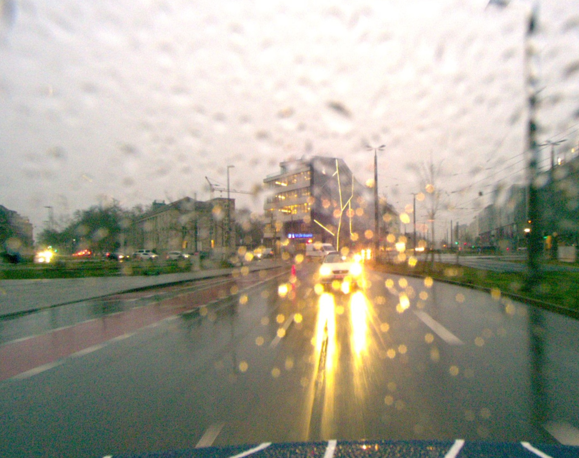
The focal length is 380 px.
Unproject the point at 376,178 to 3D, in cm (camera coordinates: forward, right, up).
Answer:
(3983, 966, 540)

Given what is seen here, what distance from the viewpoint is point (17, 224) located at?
260 feet

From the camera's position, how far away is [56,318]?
11.2 meters

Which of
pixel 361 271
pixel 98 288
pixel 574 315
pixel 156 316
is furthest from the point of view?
pixel 98 288

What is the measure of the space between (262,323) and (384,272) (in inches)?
591

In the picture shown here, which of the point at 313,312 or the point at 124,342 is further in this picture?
the point at 313,312

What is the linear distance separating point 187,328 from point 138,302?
5.97 metres

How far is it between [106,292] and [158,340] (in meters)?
10.4

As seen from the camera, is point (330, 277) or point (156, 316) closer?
point (156, 316)

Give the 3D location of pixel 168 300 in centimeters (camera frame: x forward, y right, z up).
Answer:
(1397, -417, -259)

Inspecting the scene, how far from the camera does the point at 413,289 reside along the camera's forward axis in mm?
13534

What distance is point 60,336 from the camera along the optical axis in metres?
8.67

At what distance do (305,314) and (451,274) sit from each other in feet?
41.6

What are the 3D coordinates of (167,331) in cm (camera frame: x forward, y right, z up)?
(850, -259, -225)

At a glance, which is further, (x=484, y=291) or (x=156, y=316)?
(x=484, y=291)

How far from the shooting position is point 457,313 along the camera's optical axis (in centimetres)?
848

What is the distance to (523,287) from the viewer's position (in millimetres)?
12464

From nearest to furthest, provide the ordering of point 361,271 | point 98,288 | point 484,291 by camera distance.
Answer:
1. point 484,291
2. point 361,271
3. point 98,288

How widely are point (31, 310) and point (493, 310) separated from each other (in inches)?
544

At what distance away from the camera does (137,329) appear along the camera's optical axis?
9.00 meters

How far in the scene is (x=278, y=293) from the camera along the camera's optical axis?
1458cm

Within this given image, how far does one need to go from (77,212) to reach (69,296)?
15.8m

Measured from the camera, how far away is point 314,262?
53.9 m
